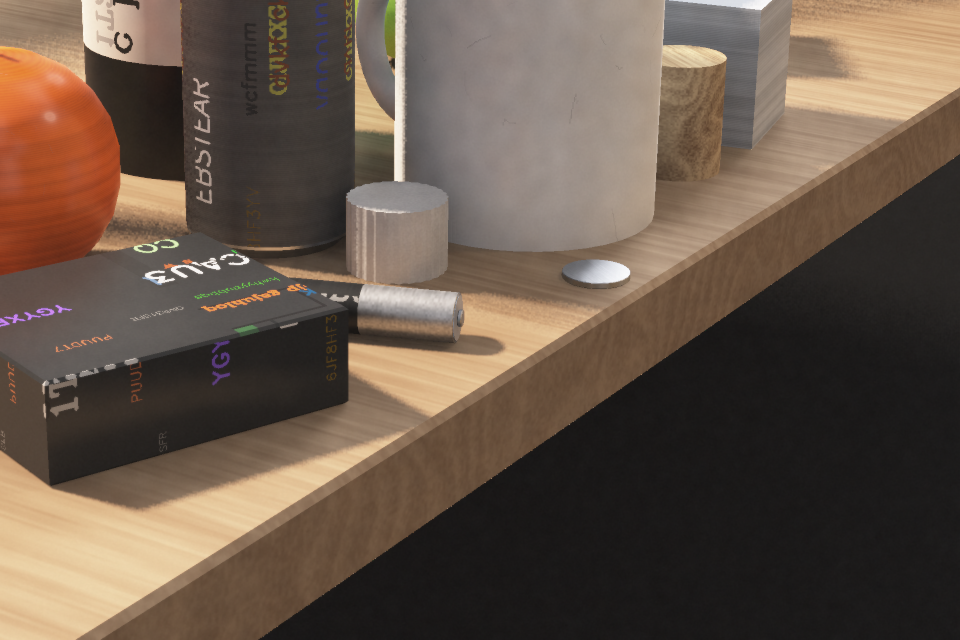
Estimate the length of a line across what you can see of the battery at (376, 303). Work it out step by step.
Physical size: about 1.4 cm
Edge pixels: (373, 335), (378, 285)
Size in pixels = sqrt((378 - 373)^2 + (335 - 285)^2) = 50 px
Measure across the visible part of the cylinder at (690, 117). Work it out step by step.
Physical size: about 4.7 cm
Edge pixels: (687, 180), (695, 46)
Size in pixels = sqrt((695 - 687)^2 + (180 - 46)^2) = 134 px
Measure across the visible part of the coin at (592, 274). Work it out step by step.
Physical size: about 2.1 cm
Edge pixels: (562, 274), (630, 274)
Size in pixels = 630 - 562 = 68 px
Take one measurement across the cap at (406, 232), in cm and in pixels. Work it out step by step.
Physical size: about 3.0 cm
Edge pixels: (346, 232), (447, 232)
Size in pixels = 447 - 346 = 101 px
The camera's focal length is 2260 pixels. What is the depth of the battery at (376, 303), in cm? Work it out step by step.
Distance = focal length * physical size / size in pixels = 2260 * 1.4 / 50 = 63.3 cm
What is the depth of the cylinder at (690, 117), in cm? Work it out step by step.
Distance = focal length * physical size / size in pixels = 2260 * 4.7 / 134 = 79.3 cm
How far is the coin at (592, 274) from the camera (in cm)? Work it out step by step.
Distance = focal length * physical size / size in pixels = 2260 * 2.1 / 68 = 69.8 cm
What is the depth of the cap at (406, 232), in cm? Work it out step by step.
Distance = focal length * physical size / size in pixels = 2260 * 3.0 / 101 = 67.1 cm
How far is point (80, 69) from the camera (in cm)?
89.4
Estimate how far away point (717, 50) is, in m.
0.80
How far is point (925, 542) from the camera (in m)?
1.27
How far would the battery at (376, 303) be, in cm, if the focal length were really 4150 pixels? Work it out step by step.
Distance = focal length * physical size / size in pixels = 4150 * 1.4 / 50 = 116.2 cm
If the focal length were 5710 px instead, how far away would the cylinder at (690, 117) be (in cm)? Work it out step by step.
Distance = focal length * physical size / size in pixels = 5710 * 4.7 / 134 = 200.3 cm
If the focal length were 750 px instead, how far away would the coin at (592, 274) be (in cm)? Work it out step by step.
Distance = focal length * physical size / size in pixels = 750 * 2.1 / 68 = 23.2 cm
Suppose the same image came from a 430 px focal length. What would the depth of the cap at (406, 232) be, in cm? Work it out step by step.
Distance = focal length * physical size / size in pixels = 430 * 3.0 / 101 = 12.8 cm
